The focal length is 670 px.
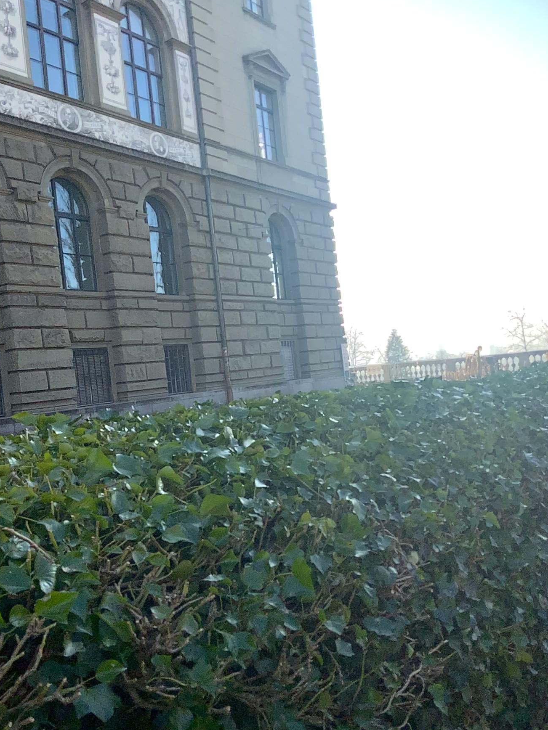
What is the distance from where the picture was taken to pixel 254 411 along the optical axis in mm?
2045

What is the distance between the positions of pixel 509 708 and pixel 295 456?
1.17 metres

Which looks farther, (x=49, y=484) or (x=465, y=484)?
(x=465, y=484)

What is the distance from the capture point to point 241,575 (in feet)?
3.67

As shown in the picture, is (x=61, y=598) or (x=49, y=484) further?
(x=49, y=484)

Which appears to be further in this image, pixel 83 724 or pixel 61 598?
pixel 83 724

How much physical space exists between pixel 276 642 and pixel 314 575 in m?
0.25

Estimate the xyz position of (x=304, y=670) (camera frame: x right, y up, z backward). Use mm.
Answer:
(52, -522, -1137)

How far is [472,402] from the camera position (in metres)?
3.02

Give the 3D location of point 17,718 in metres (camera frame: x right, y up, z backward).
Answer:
(-0.31, -0.43, -0.80)

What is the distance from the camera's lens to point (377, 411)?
2.49 m

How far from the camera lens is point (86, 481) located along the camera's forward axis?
1.13 meters

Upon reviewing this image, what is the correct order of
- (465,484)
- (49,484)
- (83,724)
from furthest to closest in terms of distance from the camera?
(465,484) > (49,484) > (83,724)

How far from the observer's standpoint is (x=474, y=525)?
1.91 m

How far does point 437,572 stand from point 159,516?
2.61 ft

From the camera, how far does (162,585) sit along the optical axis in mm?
1043

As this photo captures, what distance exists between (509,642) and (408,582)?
2.49ft

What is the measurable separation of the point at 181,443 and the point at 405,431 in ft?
3.49

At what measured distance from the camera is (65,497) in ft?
3.42

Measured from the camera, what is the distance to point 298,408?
7.20 feet

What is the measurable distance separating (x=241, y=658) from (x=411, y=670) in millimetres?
582

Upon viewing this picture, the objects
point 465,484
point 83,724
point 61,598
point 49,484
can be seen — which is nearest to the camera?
point 61,598

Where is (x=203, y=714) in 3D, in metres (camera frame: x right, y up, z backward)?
(-0.10, -0.52, -0.98)
